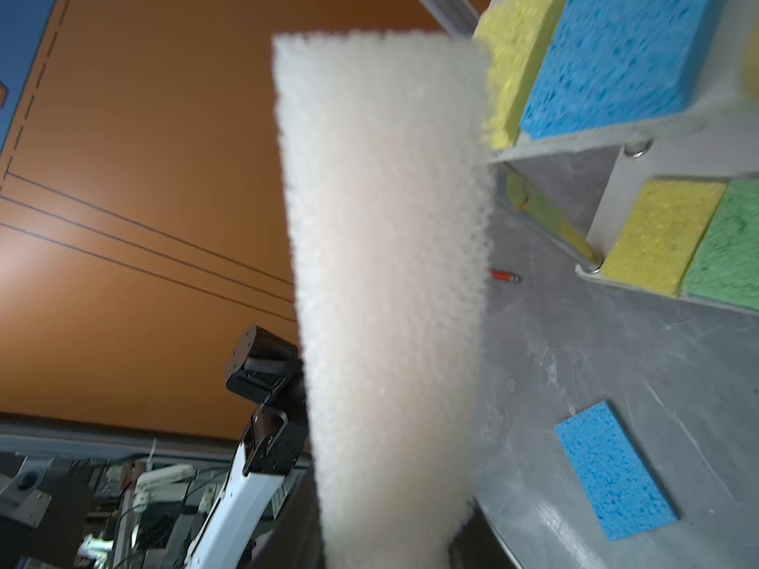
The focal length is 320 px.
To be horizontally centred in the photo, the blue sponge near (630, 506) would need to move left.
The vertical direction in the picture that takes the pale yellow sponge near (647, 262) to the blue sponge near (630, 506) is down.
